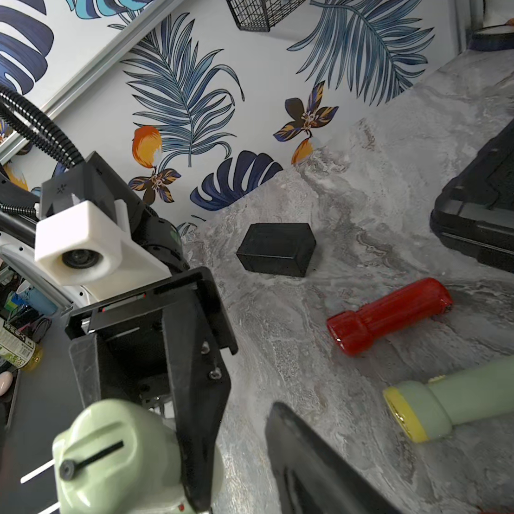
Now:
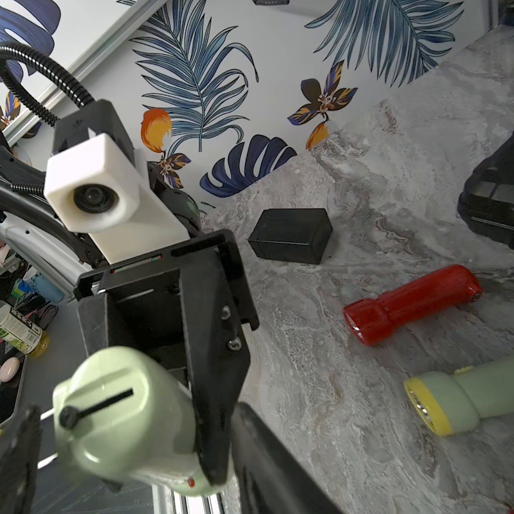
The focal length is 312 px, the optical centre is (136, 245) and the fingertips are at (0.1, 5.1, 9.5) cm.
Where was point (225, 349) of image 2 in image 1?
[207, 379]
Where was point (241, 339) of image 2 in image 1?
[221, 369]
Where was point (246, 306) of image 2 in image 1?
[225, 335]
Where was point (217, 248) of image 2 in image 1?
[196, 286]
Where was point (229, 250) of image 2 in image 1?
[206, 287]
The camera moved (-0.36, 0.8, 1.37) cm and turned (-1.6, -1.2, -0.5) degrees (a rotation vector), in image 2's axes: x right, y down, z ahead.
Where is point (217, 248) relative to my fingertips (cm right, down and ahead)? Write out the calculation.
Match in image 1: (196, 286)
Lens distortion: small, but non-square pixels can throw off triangulation
Estimated depth ~ 16.8 cm
Right of the camera = (x - centre x) * depth / focal length = (217 - 136) * 16.8 / 312 = 4.4 cm
Down from the camera = (y - centre y) * depth / focal length = (248 - 245) * 16.8 / 312 = 0.2 cm
From the fingertips = (right, down, depth) - fingertips = (4.4, 0.2, 16.8) - (0.1, 5.1, 9.5) = (4.3, -4.9, 7.3) cm
Is that point where the fingertips would close? no
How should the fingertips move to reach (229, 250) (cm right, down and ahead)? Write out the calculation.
Match in image 1: (206, 287)
Lens distortion: small, but non-square pixels can throw off triangulation
Estimated depth ~ 16.6 cm
Right of the camera = (x - centre x) * depth / focal length = (229 - 136) * 16.6 / 312 = 4.9 cm
Down from the camera = (y - centre y) * depth / focal length = (250 - 245) * 16.6 / 312 = 0.3 cm
From the fingertips = (right, down, depth) - fingertips = (4.9, 0.3, 16.6) - (0.1, 5.1, 9.5) = (4.8, -4.8, 7.1) cm
Is that point where the fingertips would close? no
